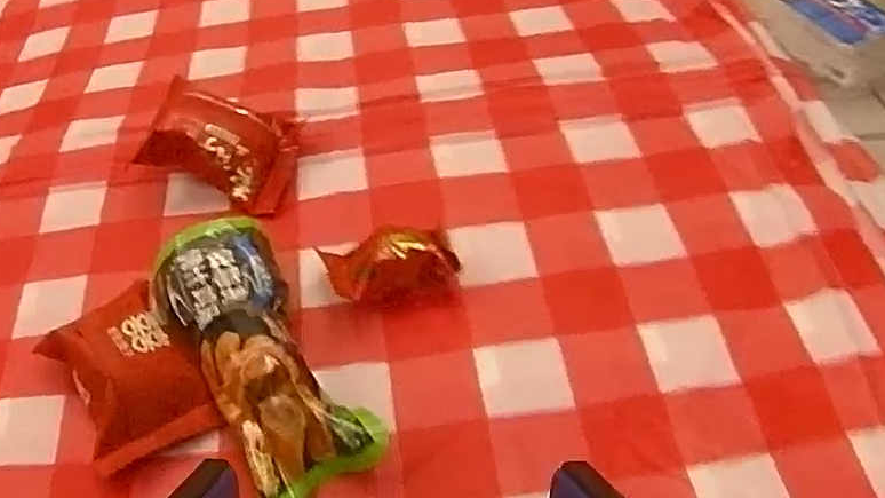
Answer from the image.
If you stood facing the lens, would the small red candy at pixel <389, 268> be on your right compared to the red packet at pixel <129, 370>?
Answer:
no
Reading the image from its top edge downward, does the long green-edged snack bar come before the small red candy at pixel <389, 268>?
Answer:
no
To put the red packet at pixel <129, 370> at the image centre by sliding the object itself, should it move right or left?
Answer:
right
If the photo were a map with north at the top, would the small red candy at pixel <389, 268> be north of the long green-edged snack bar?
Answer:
yes
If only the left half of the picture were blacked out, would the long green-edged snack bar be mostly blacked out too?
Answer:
yes
